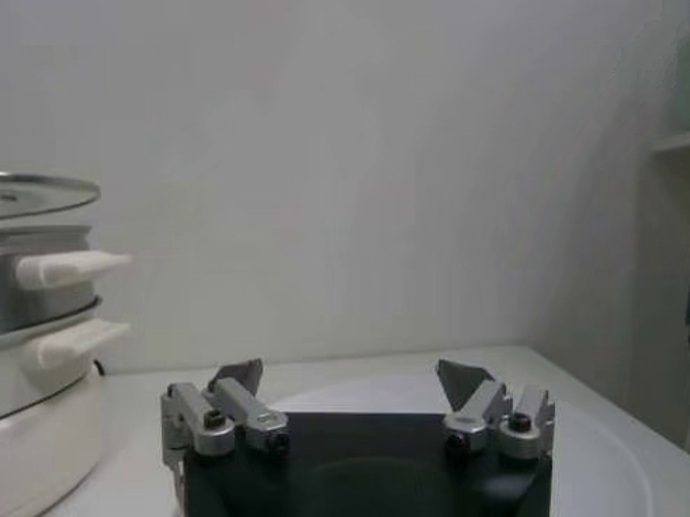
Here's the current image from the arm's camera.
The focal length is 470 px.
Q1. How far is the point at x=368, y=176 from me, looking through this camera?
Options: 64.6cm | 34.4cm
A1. 64.6cm

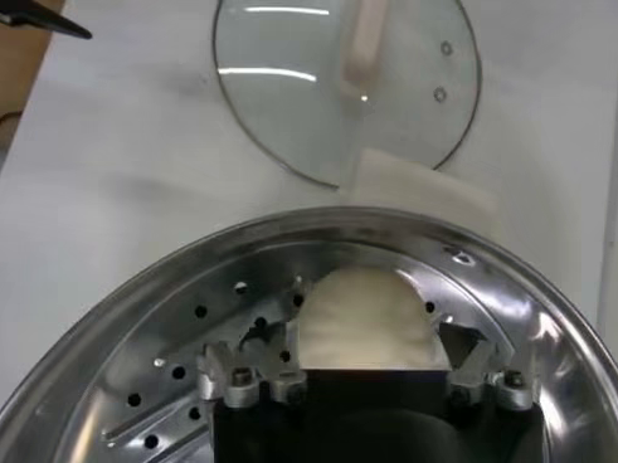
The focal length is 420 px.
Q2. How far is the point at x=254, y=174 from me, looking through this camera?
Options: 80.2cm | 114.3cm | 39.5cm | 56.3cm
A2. 39.5cm

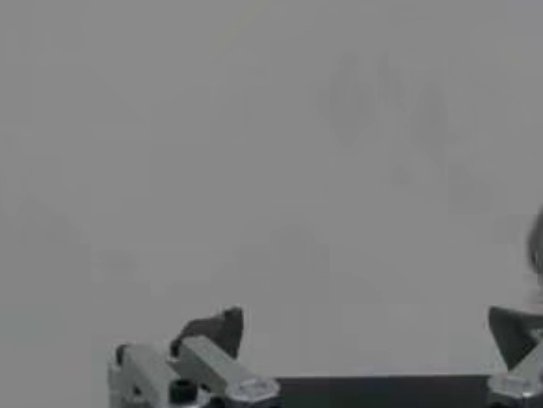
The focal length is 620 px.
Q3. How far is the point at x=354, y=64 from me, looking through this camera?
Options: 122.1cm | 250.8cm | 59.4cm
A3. 59.4cm

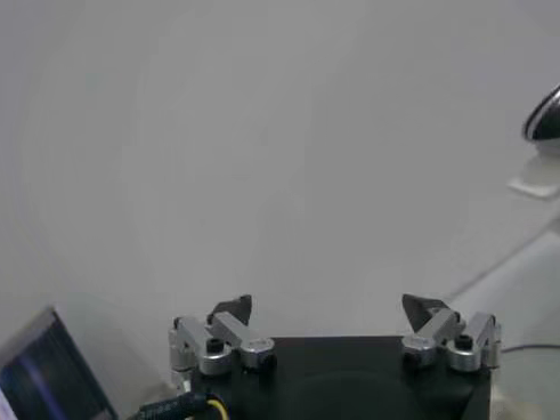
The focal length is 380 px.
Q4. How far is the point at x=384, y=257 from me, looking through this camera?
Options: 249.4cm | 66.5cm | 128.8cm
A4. 66.5cm

